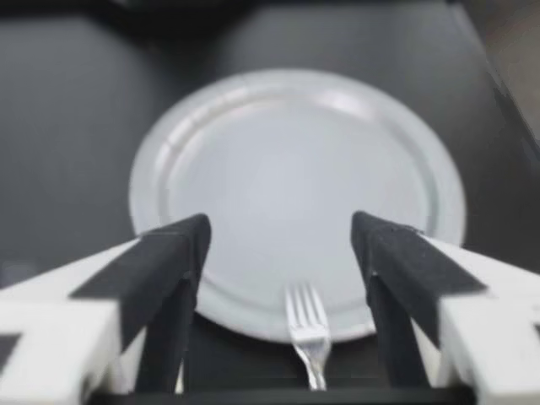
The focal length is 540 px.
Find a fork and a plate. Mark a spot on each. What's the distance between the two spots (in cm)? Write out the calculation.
Fork: pixel (305, 332), depth ~ 35.7 cm
Plate: pixel (294, 168), depth ~ 45.4 cm
Gap across the image ~ 11.5 cm
Depth gap = 45.4 - 35.7 = 9.7 cm
Total distance = sqrt(gap across the image**2 + depth gap**2) = sqrt(11.5**2 + 9.7**2) = 15.0 cm
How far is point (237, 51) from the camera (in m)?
0.546
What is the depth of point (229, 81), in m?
0.496
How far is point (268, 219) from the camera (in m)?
0.422
